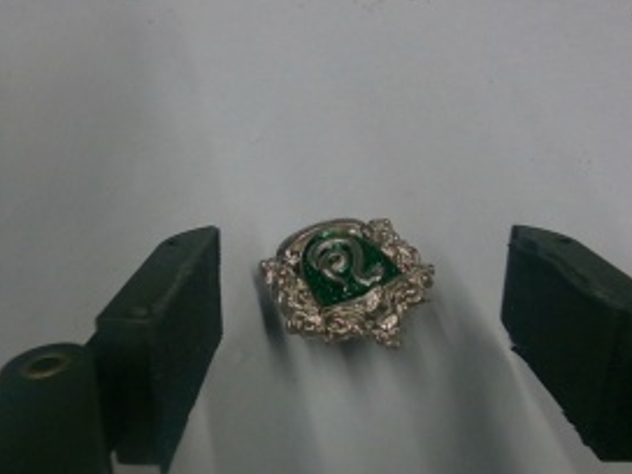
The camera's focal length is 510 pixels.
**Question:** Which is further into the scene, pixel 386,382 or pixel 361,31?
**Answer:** Pixel 361,31.

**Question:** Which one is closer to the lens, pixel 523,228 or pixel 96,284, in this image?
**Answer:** Pixel 523,228.

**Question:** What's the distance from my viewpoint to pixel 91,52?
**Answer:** 15.9 cm.

